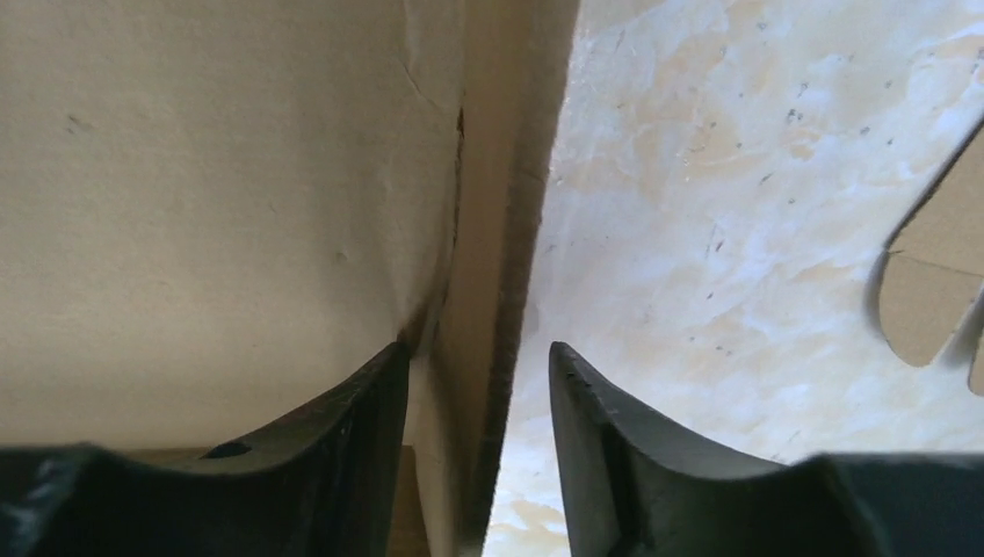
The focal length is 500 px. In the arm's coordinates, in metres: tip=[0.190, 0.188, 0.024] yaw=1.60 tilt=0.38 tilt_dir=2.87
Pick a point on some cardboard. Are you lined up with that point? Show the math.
Cardboard: at (934, 267)
Going straight down, the gripper lands at: (475, 330)
Error right in the image: about 0.157 m
Error up in the image: about 0.014 m
Image right, in the arm's axes = (cos(yaw), sin(yaw)) = (cos(1.60), sin(1.60)) = (-0.029, 1.000)
Image up, in the arm's axes = (-sin(yaw), cos(yaw)) = (-1.000, -0.029)
Move = error right * image right + error up * image up = 0.157 * (-0.029, 1.000) + 0.014 * (-1.000, -0.029) = (-0.019, 0.157) m
Target = tip + move = (0.190, 0.188) + (-0.019, 0.157) = (0.171, 0.345) m
Length of the move = sqrt((-0.019)^2 + 0.157^2) = 0.158 m
Lined up (within 0.02 m)? 0.158 >= 0.02, so no
